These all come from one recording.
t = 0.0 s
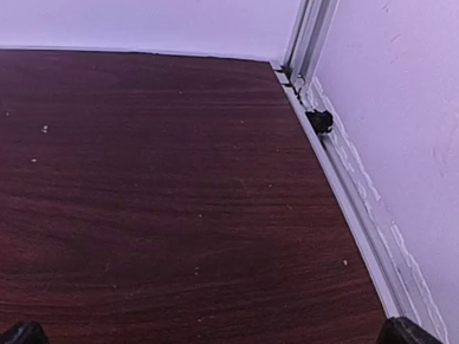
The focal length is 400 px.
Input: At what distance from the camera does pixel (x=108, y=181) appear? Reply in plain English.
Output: I'd estimate 27 cm.
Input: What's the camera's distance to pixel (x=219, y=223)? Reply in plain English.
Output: Maybe 26 cm.
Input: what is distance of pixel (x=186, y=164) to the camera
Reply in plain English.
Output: About 29 cm.
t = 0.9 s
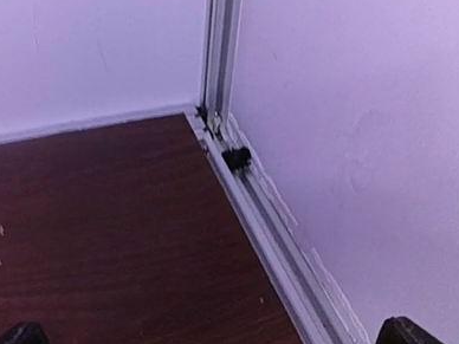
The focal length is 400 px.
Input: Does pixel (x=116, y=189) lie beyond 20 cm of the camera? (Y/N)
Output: Y.
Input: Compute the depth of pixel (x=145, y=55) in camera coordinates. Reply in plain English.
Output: About 45 cm from the camera.
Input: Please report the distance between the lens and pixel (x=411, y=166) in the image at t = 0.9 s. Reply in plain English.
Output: It's about 25 cm away.
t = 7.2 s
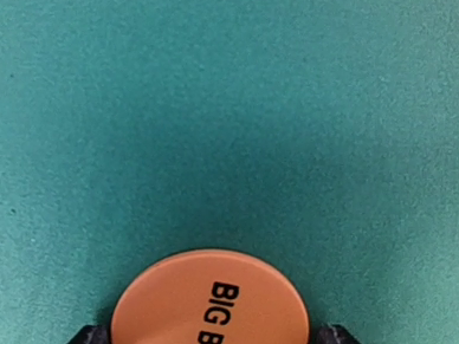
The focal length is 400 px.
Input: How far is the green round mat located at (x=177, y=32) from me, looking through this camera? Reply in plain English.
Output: About 8 cm from the camera.
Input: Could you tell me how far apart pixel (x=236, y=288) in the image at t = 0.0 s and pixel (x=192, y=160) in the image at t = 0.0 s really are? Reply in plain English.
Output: Roughly 11 cm.
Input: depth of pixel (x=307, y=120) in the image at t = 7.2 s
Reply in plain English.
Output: The camera is 9 cm from pixel (x=307, y=120) in the image at t = 7.2 s.
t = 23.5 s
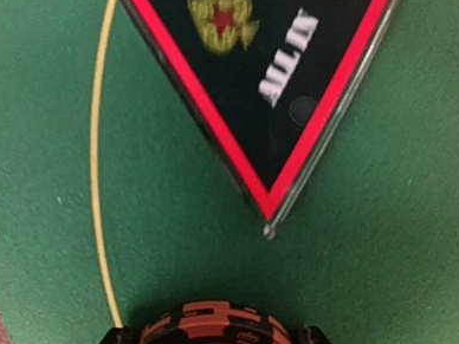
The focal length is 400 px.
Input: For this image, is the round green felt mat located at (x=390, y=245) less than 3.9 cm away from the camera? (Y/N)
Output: N.
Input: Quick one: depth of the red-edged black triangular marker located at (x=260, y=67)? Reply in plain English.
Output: 8 cm.
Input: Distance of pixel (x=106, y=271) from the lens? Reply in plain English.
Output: Its depth is about 9 cm.
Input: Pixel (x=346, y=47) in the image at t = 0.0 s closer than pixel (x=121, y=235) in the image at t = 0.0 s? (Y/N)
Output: N.
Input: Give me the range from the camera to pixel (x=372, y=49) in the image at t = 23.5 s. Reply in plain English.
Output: Roughly 8 cm.
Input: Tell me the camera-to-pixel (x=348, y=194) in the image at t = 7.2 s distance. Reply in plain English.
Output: It's 9 cm away.
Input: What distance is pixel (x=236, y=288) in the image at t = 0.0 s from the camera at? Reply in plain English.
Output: 23 cm or so.
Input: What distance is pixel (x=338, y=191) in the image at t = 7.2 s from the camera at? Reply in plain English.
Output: Around 9 cm.
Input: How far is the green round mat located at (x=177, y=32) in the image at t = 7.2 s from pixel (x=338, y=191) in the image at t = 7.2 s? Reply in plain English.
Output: Roughly 5 cm in a straight line.
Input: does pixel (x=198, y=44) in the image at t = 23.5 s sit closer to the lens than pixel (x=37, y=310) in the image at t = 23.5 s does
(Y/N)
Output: Y.
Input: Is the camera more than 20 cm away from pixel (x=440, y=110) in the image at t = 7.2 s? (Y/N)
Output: N.
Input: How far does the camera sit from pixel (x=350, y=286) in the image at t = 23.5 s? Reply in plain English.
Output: Close to 10 cm.
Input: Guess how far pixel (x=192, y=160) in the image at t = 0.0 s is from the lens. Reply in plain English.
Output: 30 cm from the camera.
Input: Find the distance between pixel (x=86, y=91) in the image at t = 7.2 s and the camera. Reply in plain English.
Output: About 8 cm from the camera.
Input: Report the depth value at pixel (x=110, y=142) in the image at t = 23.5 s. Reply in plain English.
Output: Somewhere near 9 cm.
